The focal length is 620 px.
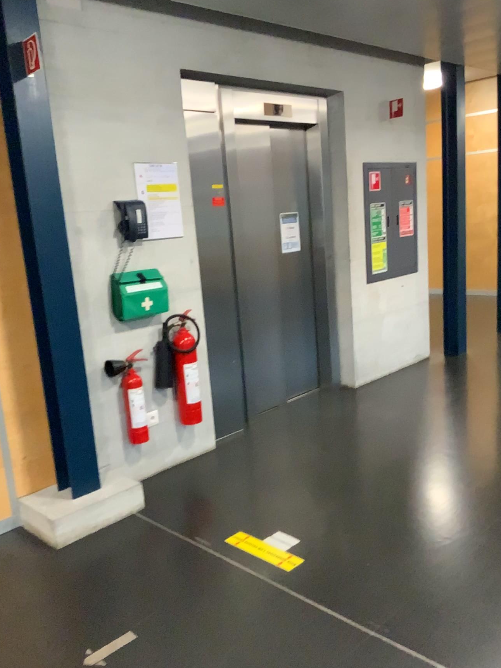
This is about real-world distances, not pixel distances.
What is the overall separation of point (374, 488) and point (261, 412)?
150 cm

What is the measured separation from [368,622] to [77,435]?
165 cm

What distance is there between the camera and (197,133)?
382 cm

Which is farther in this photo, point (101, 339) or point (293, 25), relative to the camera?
point (293, 25)

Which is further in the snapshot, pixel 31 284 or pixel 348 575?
pixel 31 284

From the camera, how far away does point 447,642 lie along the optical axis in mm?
2087

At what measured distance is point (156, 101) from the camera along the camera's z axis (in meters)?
3.49

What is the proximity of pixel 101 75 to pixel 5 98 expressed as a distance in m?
0.62

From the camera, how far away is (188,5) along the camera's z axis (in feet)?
11.5

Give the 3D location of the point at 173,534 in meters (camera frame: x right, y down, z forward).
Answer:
(-0.36, 0.95, 2.93)

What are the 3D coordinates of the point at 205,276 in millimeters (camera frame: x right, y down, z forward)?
(-279, -365, 3893)

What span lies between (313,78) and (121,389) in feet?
8.63

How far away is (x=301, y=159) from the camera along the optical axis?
483 centimetres

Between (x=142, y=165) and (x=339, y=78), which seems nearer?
(x=142, y=165)

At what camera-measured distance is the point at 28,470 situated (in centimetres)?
319

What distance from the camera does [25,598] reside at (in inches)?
99.4

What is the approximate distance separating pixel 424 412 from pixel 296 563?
201 centimetres

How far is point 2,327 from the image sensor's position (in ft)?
9.93

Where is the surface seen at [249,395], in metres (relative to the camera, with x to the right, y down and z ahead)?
(-0.01, 0.45, 4.57)

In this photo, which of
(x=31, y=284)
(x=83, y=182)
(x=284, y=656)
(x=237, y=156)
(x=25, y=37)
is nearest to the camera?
(x=284, y=656)

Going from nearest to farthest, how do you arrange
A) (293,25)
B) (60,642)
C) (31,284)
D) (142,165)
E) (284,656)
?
(284,656) → (60,642) → (31,284) → (142,165) → (293,25)

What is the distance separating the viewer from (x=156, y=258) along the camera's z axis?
11.8 feet

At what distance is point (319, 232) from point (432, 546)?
288 cm
